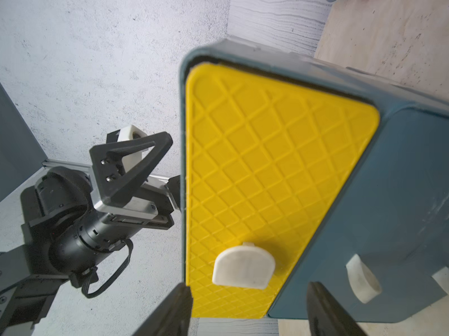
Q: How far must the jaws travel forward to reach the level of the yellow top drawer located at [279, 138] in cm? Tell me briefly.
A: 0.9 cm more.
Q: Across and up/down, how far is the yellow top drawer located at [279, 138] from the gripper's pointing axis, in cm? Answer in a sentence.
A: The gripper should go 0.6 cm right and 6.7 cm up.
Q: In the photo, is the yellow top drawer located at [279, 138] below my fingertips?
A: No.
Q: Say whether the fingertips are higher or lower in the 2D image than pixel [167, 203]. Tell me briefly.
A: The fingertips are lower in the 2D image.
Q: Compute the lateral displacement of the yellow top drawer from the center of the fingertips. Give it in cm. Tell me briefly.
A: About 0.6 cm right.
